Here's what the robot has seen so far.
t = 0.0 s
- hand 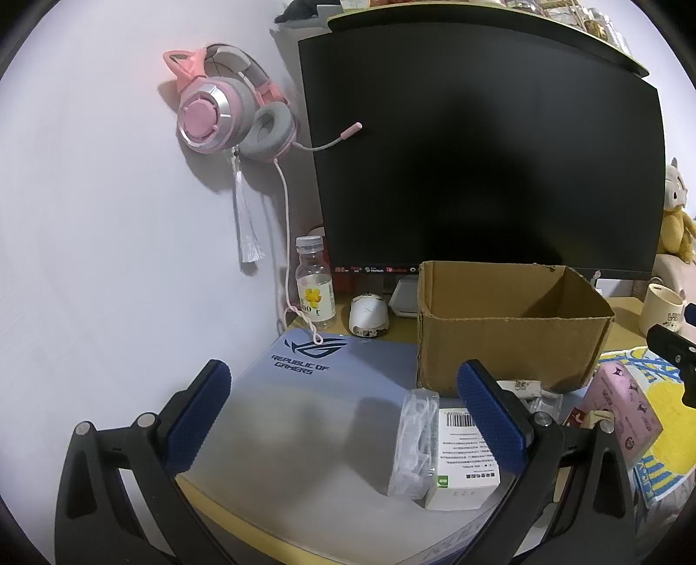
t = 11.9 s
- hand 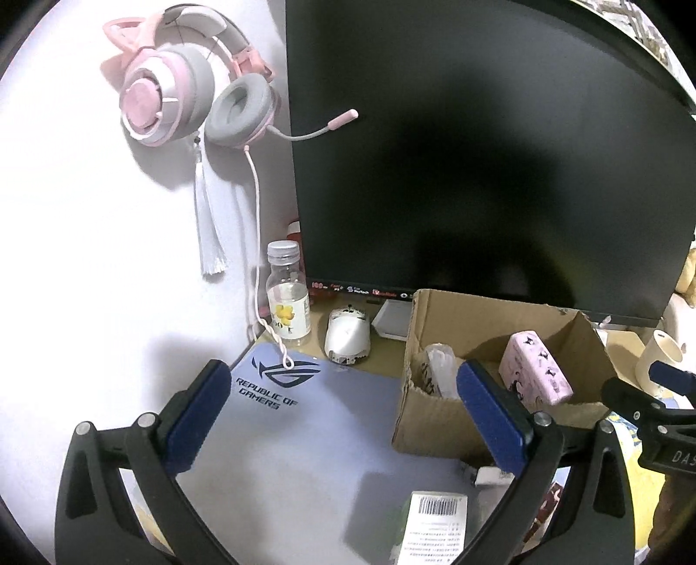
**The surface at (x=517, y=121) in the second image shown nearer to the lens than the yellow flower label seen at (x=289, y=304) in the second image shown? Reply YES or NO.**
YES.

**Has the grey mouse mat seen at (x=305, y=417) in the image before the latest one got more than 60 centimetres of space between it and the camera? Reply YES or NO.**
NO.

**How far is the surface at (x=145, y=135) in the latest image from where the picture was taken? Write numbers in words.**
Sixteen centimetres.

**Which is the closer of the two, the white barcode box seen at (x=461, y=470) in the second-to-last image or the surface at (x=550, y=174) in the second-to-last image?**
The white barcode box seen at (x=461, y=470) in the second-to-last image.

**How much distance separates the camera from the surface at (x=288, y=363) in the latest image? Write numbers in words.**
Thirty-four centimetres.

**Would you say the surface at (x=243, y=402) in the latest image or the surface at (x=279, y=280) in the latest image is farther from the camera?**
The surface at (x=279, y=280) in the latest image.

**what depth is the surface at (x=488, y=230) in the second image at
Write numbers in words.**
Twenty-five centimetres.

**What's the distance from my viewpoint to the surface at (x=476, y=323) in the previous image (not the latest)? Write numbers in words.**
Twenty-one centimetres.

